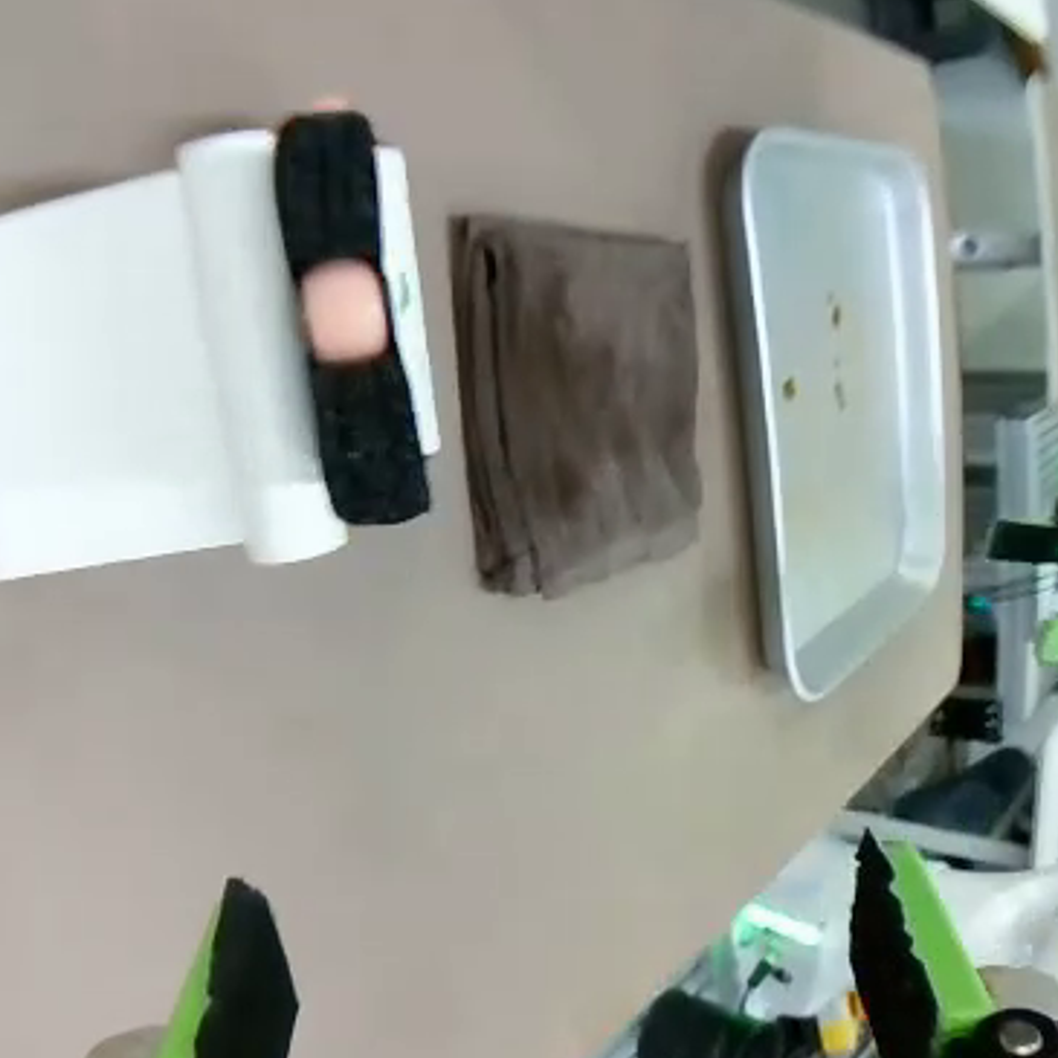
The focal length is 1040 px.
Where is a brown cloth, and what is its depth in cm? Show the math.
Location: (575, 320)
Edge pixels: (567, 227), (594, 580)
Span in the image = √((594 − 567)² + (580 − 227)²) = 354 px
Real span ≈ 16.3 cm
Depth = focal length × real span ÷ span in the image = 1040 × 16.3 ÷ 354 = 47.9 cm
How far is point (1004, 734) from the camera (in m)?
2.06
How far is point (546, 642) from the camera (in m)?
0.48
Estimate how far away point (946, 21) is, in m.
2.88
